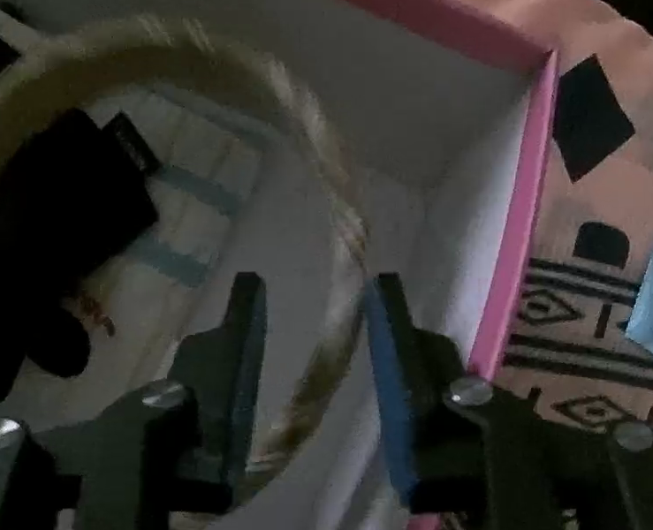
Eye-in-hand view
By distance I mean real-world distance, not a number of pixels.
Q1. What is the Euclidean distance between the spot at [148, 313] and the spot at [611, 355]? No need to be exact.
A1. 18 centimetres

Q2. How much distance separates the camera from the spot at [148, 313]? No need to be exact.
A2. 17 centimetres

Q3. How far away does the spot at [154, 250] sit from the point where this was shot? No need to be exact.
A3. 17 centimetres

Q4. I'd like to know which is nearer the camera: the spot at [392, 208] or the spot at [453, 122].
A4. the spot at [453, 122]

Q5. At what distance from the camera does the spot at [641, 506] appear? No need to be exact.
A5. 6 centimetres

